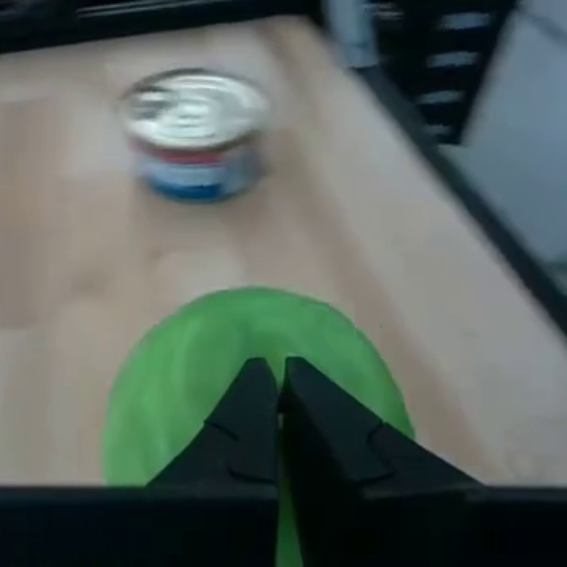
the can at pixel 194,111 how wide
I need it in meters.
Around 0.073 meters across.
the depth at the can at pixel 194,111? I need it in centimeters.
Approximately 30.1 centimeters.
